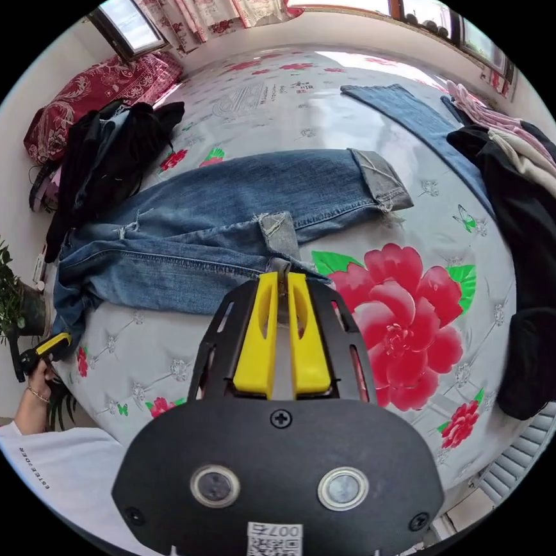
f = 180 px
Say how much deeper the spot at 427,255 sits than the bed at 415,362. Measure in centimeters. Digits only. 2.9
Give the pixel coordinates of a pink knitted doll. not found
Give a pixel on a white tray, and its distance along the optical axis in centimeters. not found
